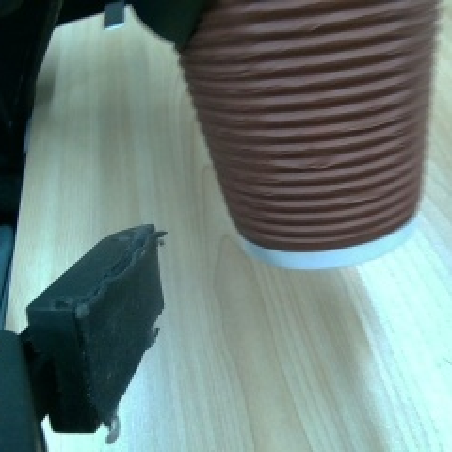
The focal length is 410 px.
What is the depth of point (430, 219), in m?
0.220
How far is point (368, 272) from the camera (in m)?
0.207
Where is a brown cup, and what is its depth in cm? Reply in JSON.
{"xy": [307, 70], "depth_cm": 8.7}
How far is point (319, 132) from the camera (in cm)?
9.5
